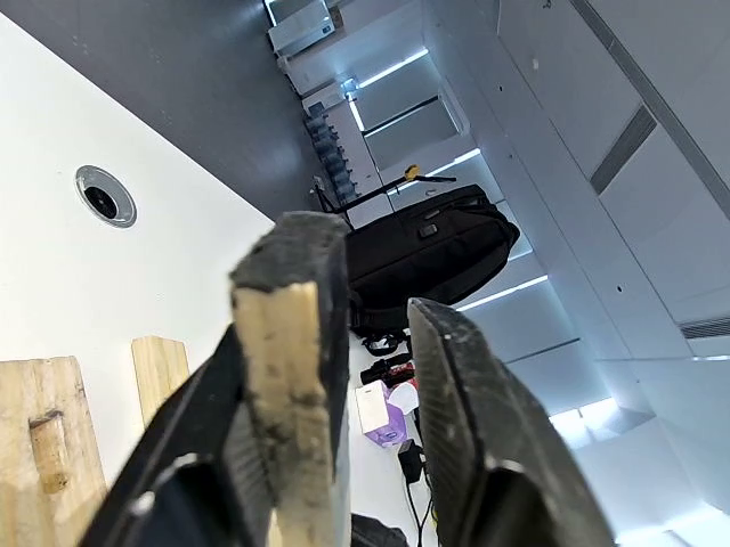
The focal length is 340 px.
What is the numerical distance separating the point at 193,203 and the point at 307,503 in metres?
0.451

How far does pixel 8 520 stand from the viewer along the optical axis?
146 mm

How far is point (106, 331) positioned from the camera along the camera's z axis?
260mm

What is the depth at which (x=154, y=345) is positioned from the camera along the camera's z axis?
0.896 ft

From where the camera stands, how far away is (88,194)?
290mm

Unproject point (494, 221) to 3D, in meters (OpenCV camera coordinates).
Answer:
(0.296, -0.166, 0.802)

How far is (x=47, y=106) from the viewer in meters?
0.281

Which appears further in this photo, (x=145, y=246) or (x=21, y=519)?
(x=145, y=246)

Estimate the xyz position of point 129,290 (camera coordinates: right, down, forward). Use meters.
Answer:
(-0.202, -0.002, 0.294)

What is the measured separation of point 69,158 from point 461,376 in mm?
366

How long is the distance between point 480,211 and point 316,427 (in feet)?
2.686

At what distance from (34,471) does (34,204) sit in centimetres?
18.5

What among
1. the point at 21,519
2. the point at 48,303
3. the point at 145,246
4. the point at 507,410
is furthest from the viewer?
the point at 145,246

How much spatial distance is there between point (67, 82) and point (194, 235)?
17.4 centimetres

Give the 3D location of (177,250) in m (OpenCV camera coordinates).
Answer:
(-0.204, -0.046, 0.372)

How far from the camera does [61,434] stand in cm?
18.2

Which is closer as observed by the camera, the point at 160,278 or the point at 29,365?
the point at 29,365

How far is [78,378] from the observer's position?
0.201 m

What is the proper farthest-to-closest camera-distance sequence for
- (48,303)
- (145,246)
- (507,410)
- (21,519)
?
(145,246), (48,303), (21,519), (507,410)

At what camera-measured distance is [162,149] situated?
16.48 inches

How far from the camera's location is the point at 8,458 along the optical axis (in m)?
0.155

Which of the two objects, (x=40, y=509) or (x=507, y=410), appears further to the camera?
(x=40, y=509)

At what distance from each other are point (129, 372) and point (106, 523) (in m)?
0.266
